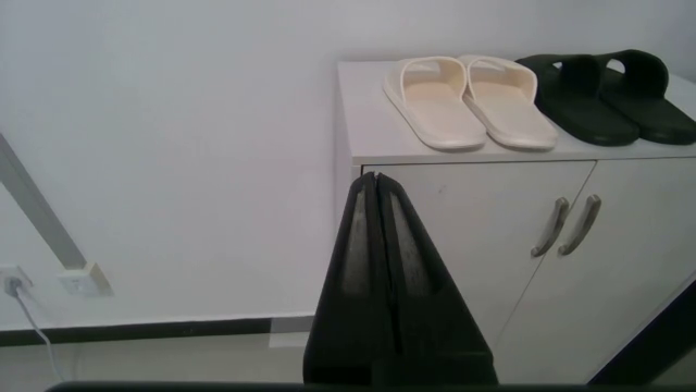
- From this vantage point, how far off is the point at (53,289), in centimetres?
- Approximately 88 cm.
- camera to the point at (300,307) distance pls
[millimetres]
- It's 1021 mm away.
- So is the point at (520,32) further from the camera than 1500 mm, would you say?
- No
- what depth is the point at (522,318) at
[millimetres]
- About 615 mm.
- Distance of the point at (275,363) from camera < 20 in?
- No
